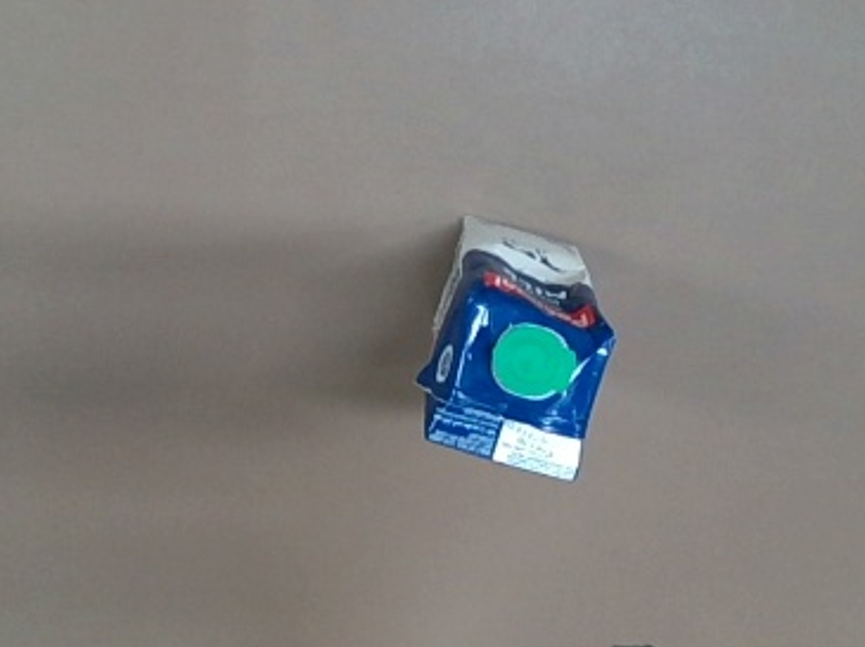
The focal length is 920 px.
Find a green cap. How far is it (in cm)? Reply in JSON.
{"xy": [529, 361], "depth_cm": 39.8}
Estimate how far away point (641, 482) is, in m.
0.627
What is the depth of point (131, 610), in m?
0.660
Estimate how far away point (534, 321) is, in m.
0.409
